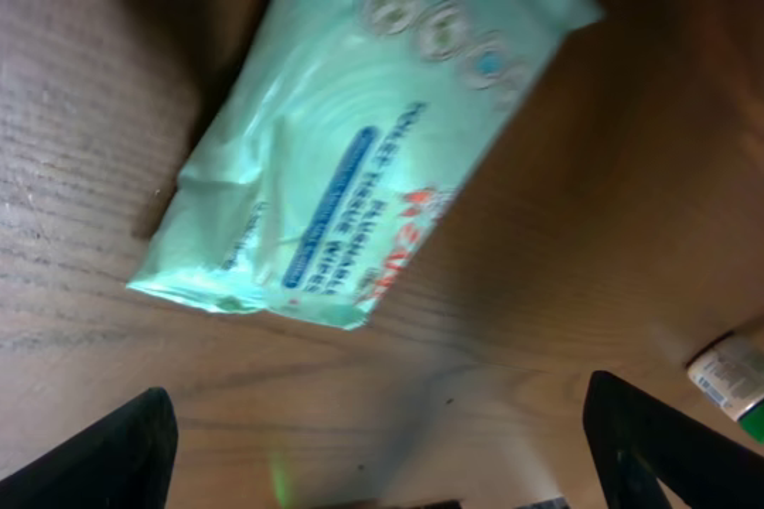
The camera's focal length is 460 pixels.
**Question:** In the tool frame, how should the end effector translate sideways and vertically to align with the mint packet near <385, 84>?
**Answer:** right 0.3 centimeters, up 6.3 centimeters

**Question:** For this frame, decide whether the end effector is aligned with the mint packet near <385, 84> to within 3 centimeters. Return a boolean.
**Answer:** false

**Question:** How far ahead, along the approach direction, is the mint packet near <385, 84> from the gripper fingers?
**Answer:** 3.9 centimeters

